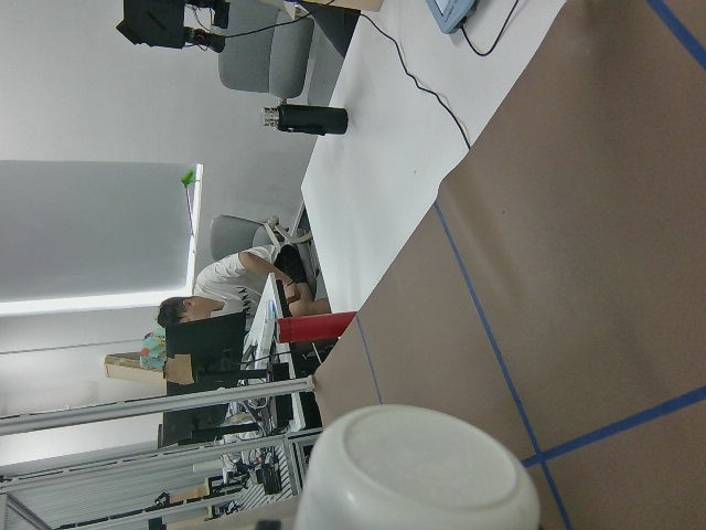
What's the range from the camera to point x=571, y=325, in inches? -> It's 22.3 inches away.
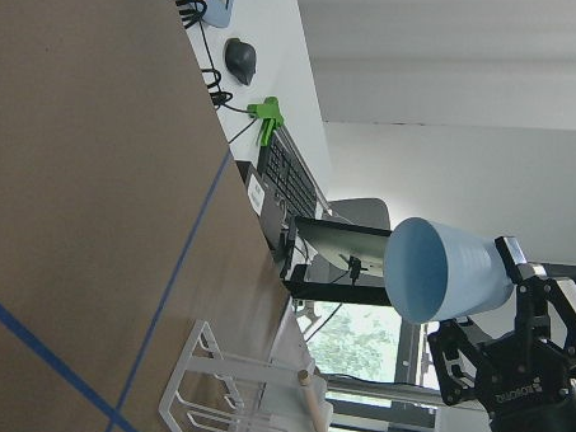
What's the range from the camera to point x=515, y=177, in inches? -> It's 97.8 inches away.
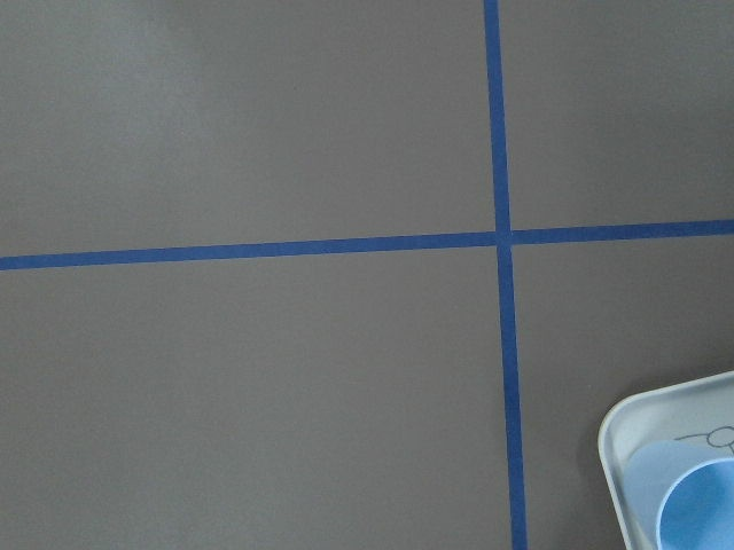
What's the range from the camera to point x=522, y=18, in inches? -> It's 14.7 inches away.
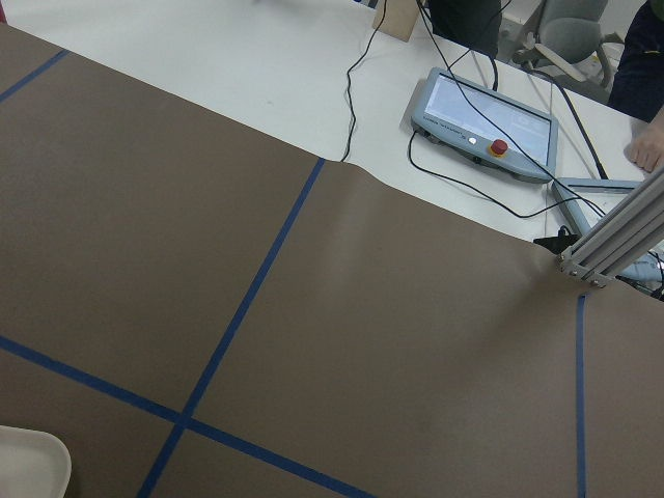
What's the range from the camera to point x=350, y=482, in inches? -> It's 17.5 inches away.
